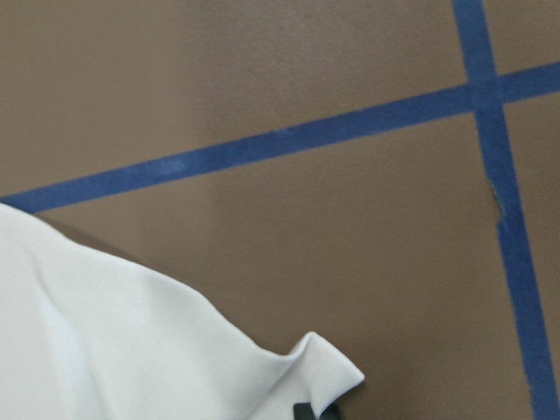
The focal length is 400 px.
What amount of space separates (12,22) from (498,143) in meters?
0.200

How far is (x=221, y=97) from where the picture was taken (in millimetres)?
159

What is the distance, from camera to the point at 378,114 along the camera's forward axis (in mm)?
151

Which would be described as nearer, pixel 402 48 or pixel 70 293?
pixel 402 48

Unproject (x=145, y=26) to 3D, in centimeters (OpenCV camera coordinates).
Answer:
(-5.4, -7.2, 16.1)

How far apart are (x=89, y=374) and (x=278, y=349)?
82mm

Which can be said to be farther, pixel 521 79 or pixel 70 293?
pixel 70 293

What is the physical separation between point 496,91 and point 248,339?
0.132 meters

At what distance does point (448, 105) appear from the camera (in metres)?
0.148

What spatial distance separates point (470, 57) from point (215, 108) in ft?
0.315

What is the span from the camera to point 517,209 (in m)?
0.147

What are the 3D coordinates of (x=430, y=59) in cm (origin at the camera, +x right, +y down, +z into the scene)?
(5.4, -5.5, 14.7)

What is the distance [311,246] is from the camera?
0.158 meters

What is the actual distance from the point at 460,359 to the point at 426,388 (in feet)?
0.057

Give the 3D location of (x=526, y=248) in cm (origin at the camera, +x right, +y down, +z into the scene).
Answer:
(9.0, 1.4, 14.8)

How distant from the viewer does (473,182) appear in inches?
5.85

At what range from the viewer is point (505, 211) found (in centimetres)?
14.8

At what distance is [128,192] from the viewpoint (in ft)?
0.548

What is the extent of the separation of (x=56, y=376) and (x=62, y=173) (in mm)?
87

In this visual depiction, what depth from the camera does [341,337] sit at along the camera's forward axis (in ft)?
0.522
